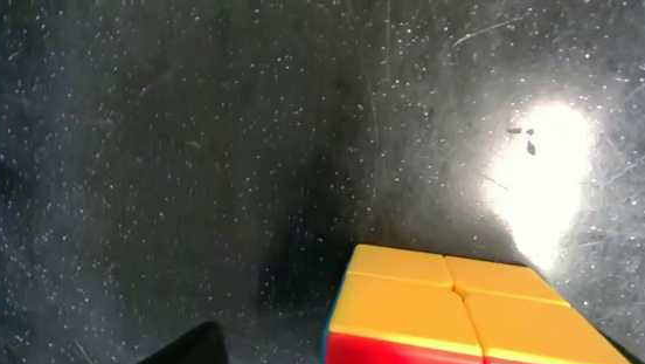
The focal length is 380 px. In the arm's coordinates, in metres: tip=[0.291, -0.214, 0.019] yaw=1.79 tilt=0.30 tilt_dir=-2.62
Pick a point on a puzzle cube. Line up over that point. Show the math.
Puzzle cube: pixel (458, 310)
Where the gripper would land: (362, 331)
Error right in the image ≈ 0.021 m
Error up in the image ≈ 0.016 m
Image right, in the arm's axes = (cos(yaw), sin(yaw)) = (cos(1.79), sin(1.79)) = (-0.217, 0.976)
Image up, in the arm's axes = (-sin(yaw), cos(yaw)) = (-0.976, -0.217)
Move = error right · image right + error up · image up = 0.021 · (-0.217, 0.976) + 0.016 · (-0.976, -0.217) = (-0.020, 0.017) m
Target = tip + move = (0.291, -0.214) + (-0.020, 0.017) = (0.271, -0.197) m
Distance to move = √((-0.020)² + 0.017²) = 0.026 m
Already lined up (within 0.02 m)? 0.026 ≥ 0.02, so no
